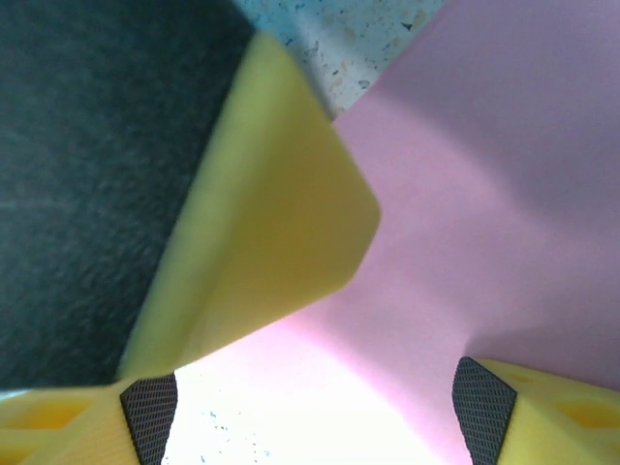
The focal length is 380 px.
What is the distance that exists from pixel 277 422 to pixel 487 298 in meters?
0.09

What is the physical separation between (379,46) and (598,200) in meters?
0.06

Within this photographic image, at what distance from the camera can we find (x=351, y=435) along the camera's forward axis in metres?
0.12

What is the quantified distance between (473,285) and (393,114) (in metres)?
0.05

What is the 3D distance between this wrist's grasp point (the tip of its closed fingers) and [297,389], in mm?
40

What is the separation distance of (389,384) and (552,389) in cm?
4.4

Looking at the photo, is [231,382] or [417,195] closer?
[417,195]

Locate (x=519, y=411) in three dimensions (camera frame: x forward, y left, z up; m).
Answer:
(0.066, -0.037, -0.031)

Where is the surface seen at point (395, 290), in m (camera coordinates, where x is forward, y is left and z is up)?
(0.103, -0.023, -0.015)

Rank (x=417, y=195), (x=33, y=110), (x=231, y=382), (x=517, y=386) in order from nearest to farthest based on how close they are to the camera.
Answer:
(x=33, y=110) → (x=517, y=386) → (x=417, y=195) → (x=231, y=382)

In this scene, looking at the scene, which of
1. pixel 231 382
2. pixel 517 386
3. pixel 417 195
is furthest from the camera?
pixel 231 382

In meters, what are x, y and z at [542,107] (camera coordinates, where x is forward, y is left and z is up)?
(0.079, -0.048, 0.027)

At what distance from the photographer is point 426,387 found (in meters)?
0.10

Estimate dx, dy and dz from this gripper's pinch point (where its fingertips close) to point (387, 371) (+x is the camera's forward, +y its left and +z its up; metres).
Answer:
(0.014, -0.020, -0.004)

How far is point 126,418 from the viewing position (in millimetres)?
71

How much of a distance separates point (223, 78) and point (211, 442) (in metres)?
0.17

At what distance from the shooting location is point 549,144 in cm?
7.8

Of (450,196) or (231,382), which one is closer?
(450,196)

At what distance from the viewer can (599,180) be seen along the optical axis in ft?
0.24

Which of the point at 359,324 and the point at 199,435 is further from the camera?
the point at 199,435

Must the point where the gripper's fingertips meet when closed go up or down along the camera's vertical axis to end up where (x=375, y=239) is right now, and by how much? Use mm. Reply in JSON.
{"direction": "up", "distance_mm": 34}

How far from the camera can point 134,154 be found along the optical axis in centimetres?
3.2

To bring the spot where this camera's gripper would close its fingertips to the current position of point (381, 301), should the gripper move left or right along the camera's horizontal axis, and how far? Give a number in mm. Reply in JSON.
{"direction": "right", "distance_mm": 18}

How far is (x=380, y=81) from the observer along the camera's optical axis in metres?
0.10

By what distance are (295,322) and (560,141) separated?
8.8cm

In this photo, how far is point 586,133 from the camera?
75mm

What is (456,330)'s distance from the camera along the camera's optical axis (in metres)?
0.09
